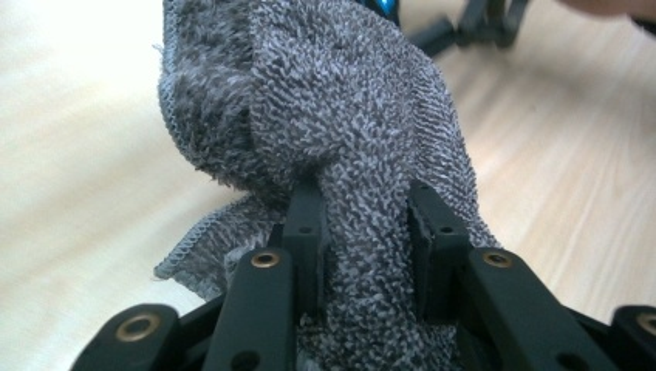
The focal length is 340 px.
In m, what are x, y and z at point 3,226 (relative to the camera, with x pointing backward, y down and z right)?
(-0.154, 0.019, -0.150)

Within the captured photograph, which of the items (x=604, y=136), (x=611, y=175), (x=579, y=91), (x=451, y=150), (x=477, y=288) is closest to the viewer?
(x=477, y=288)

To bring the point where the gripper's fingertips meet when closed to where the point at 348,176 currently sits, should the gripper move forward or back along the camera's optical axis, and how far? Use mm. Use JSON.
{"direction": "back", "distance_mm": 33}

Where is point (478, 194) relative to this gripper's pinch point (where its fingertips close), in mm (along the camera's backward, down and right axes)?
(-100, -2, 86)

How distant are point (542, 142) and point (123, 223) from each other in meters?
0.277

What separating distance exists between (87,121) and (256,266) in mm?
181

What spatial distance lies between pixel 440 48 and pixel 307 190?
0.159m

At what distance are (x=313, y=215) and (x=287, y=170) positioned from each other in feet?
0.054

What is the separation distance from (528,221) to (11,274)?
0.272 metres

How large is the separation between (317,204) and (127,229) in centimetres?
13.0

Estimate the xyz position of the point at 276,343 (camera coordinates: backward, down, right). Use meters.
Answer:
(-0.049, 0.023, -0.008)

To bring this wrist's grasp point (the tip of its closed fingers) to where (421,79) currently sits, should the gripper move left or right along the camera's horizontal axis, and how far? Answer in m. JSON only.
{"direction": "right", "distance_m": 0.018}

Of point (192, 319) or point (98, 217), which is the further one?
point (98, 217)

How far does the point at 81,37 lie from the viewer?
0.704 feet

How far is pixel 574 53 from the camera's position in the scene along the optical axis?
0.315 meters

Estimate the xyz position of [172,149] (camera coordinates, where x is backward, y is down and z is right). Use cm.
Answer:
(-18.9, -2.1, -8.8)

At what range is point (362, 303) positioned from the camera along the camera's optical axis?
0.246ft

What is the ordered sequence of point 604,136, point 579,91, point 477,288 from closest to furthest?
point 477,288 < point 604,136 < point 579,91

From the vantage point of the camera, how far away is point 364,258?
7.6cm

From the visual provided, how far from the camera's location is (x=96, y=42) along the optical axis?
215 millimetres

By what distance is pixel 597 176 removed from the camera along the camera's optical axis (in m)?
0.241

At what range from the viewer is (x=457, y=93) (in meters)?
0.254

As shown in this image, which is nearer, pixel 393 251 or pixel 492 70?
pixel 393 251

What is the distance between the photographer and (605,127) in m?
0.271

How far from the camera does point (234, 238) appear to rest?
94 mm

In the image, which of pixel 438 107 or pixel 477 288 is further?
pixel 438 107

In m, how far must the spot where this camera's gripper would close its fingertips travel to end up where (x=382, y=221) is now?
0.035
